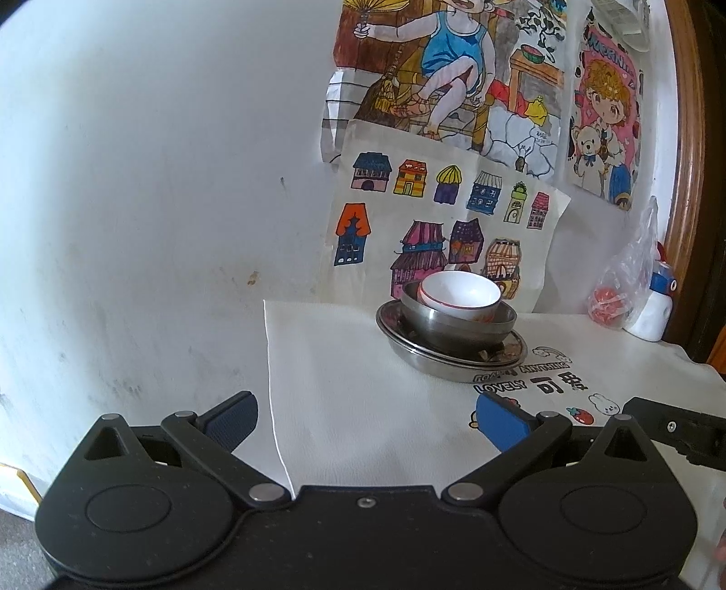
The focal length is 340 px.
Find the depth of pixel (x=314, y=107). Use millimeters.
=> 347
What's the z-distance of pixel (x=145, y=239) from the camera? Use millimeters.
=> 351
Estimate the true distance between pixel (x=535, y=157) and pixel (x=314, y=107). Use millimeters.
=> 346
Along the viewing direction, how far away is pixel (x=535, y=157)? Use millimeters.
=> 450
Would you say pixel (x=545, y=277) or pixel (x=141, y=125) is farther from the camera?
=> pixel (x=545, y=277)
